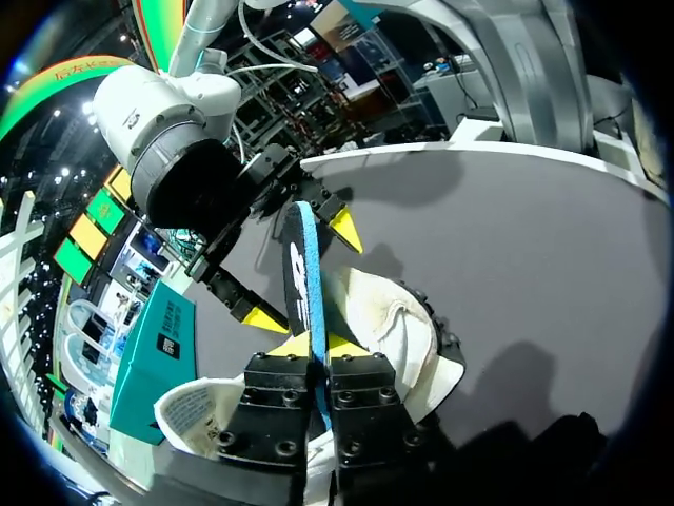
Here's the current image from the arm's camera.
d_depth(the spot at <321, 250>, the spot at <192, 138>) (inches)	9.8
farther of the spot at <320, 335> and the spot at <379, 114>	spot at <379, 114>
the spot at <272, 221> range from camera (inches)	22.7
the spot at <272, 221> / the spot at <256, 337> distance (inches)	13.6
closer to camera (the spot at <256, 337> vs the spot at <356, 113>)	spot at <256, 337>
